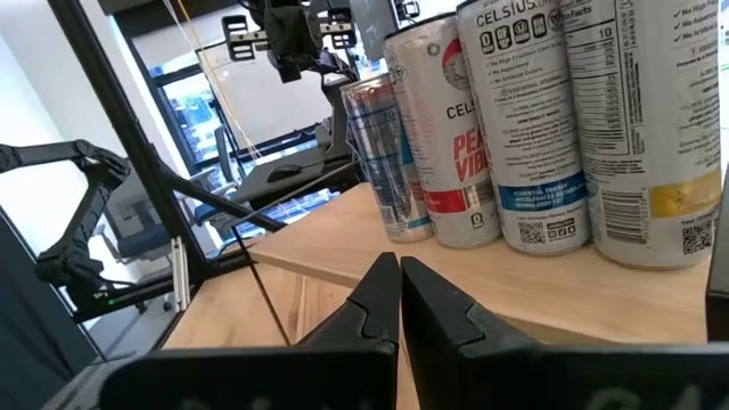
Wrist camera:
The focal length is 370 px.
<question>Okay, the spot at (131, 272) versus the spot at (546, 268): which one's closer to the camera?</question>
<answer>the spot at (546, 268)</answer>
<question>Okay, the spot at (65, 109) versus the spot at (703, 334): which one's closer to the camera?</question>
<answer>the spot at (703, 334)</answer>
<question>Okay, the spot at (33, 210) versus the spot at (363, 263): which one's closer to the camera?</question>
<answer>the spot at (363, 263)</answer>
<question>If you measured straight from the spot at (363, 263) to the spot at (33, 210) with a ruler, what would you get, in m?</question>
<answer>3.06 metres</answer>
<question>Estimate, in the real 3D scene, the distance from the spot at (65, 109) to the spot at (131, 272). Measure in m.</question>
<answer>1.44 metres</answer>
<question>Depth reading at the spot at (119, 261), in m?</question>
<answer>3.01 metres</answer>
